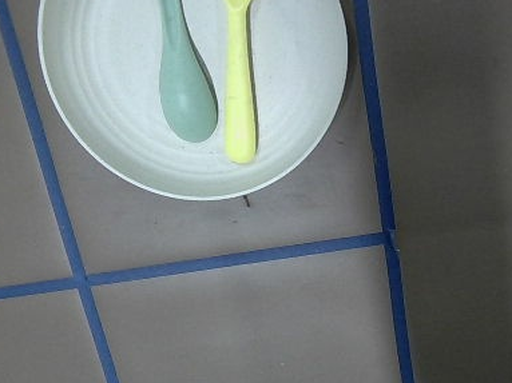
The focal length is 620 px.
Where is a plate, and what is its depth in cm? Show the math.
Position in the image: (100, 19)
Endpoints: (39, 42), (346, 42)
Span in pixels = 346 - 39 = 307 px
Real span ~ 20.0 cm
Distance from the camera = focal length * real span / span in pixels = 620 * 20.0 / 307 = 40.4 cm
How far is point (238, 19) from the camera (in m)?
0.409
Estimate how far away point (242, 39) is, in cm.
41.3
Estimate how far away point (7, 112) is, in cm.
43.5
